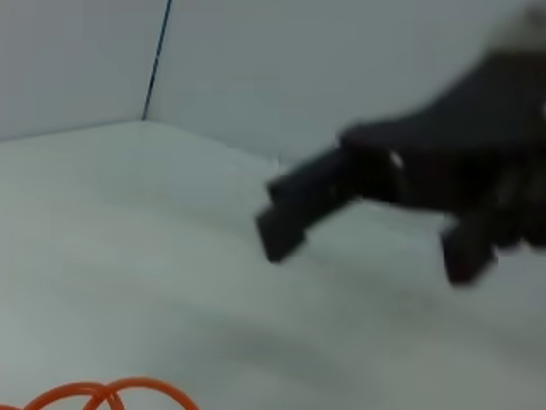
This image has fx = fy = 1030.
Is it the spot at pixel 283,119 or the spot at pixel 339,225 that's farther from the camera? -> The spot at pixel 283,119
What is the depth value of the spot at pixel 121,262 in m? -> Approximately 0.574 meters
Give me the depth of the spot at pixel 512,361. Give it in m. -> Approximately 0.587 meters
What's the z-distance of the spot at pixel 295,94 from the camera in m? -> Approximately 0.901 meters
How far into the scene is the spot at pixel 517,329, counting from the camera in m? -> Approximately 0.642 meters
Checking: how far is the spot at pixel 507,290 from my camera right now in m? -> Approximately 0.716 meters
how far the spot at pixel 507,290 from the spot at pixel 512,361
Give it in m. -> Approximately 0.134 meters
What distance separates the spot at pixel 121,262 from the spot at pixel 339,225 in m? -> Approximately 0.232 meters
